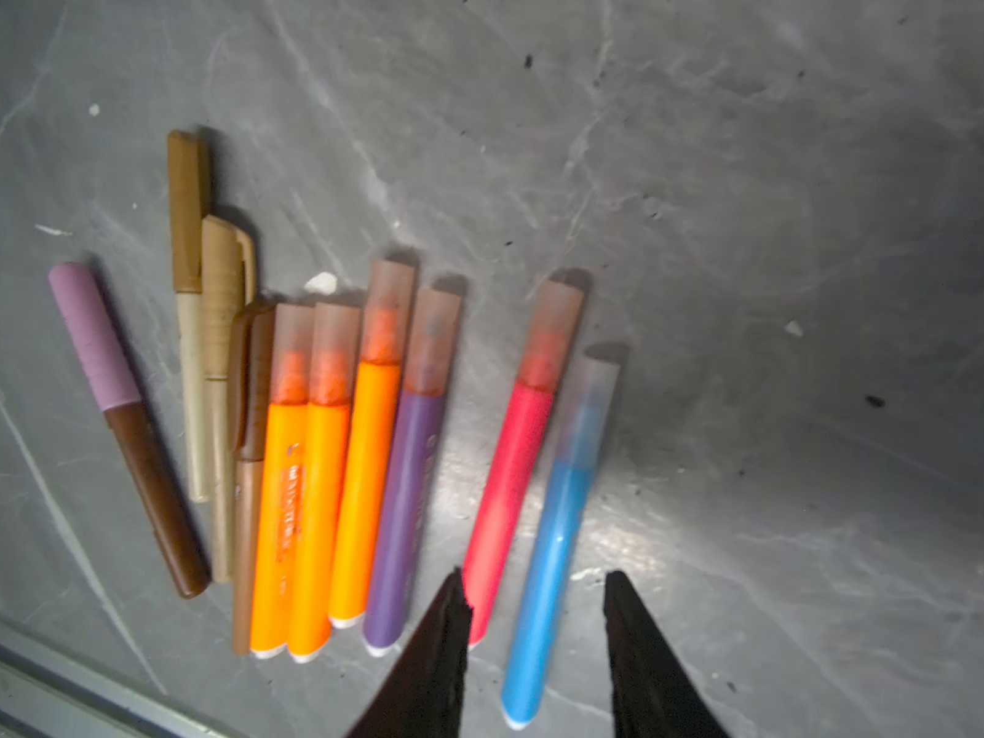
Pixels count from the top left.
> From the camera's view, which side of the capped blue plastic marker seen at 544,549 should I push, right or left, to slide it away from the brown clipped cap seen at 251,377?
left
> A vertical partition drawn in the image halfway between the brown clipped cap seen at 251,377 and the capped blue plastic marker seen at 544,549 splits the picture in two. Which part holds the capped blue plastic marker seen at 544,549: left or right?
right
> Taking leftward in the camera view as positive, is the sideways position of the lilac cap seen at 85,326 minus that of the gripper negative or positive?
positive
